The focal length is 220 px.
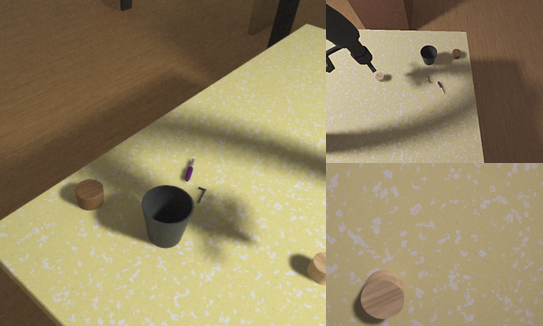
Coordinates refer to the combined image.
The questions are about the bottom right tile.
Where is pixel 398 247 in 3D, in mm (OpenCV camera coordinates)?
(-36, 3, 215)

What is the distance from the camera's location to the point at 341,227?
0.202m

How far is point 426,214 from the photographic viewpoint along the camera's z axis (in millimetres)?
214

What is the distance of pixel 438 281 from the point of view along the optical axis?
0.752 ft

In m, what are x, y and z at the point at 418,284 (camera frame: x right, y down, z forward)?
(-0.017, 0.042, 0.226)

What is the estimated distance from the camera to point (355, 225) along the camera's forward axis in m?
0.204

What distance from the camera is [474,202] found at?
21.9cm

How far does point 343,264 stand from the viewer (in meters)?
0.209

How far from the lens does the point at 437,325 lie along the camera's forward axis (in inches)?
9.46

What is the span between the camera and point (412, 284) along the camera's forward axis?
0.739ft

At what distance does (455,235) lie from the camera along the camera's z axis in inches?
8.76

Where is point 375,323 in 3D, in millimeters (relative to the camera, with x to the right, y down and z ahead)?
(-65, 89, 228)
